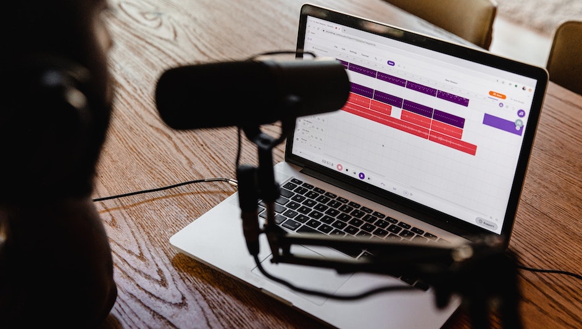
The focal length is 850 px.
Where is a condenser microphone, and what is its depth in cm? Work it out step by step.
Pixel: (250, 92)
Edges: (155, 100), (348, 83)
Size in the image = sqrt((348 - 155)^2 + (100 - 83)^2) = 194 px
Physical size ≈ 16.8 cm
Depth = focal length * physical size / size in the image = 850 * 16.8 / 194 = 73.6 cm
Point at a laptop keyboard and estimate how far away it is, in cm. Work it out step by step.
Pixel: (340, 219)
Edges: (259, 204), (444, 241)
Size in the image = sqrt((444 - 259)^2 + (241 - 204)^2) = 189 px
Physical size ≈ 23.5 cm
Depth = focal length * physical size / size in the image = 850 * 23.5 / 189 = 105.7 cm
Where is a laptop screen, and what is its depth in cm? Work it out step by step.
Pixel: (423, 121)
Edges: (299, 49), (524, 171)
Size in the image = sqrt((524 - 299)^2 + (171 - 49)^2) = 256 px
Physical size ≈ 31.1 cm
Depth = focal length * physical size / size in the image = 850 * 31.1 / 256 = 103.3 cm
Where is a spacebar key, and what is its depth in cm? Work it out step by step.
Pixel: (340, 249)
Edges: (299, 227), (359, 254)
Size in the image = sqrt((359 - 299)^2 + (254 - 227)^2) = 66 px
Physical size ≈ 7.7 cm
Depth = focal length * physical size / size in the image = 850 * 7.7 / 66 = 99.2 cm
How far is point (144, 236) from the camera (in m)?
1.025
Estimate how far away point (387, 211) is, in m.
1.067
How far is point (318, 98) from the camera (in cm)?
76.4
